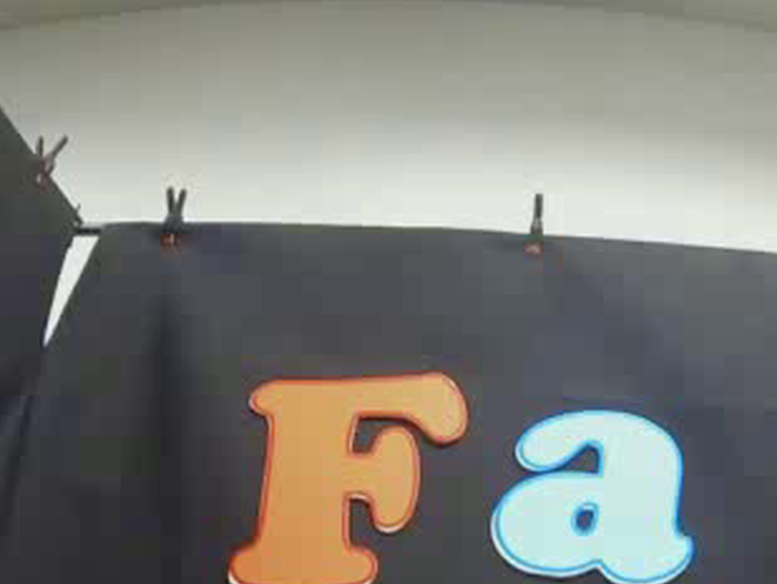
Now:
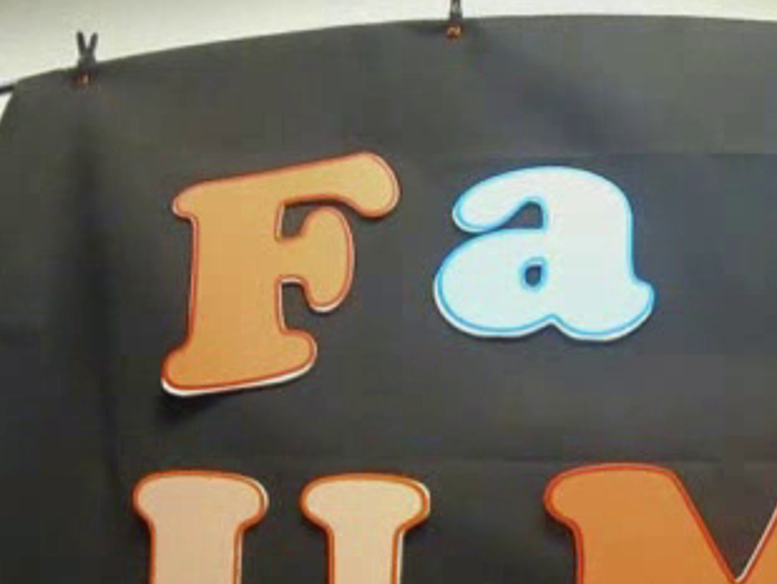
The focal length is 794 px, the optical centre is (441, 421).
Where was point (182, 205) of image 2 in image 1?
[259, 400]
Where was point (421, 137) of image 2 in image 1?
[492, 361]
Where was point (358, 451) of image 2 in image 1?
out of view
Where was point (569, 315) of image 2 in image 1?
[613, 562]
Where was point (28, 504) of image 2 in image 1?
out of view
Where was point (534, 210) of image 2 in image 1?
[592, 454]
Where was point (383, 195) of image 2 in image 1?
[452, 421]
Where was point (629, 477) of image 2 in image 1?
out of view
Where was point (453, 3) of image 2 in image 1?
[535, 217]
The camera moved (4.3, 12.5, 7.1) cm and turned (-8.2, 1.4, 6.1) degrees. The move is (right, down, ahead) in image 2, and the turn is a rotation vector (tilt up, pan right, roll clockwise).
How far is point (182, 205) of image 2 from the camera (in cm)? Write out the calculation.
Match in image 1: (259, 400)
Lens distortion: too large to triangulate
Depth by eye ~ 74.7 cm
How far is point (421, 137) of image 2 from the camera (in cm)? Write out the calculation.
Match in image 1: (492, 361)
Lens distortion: too large to triangulate
Depth by eye ~ 72.6 cm
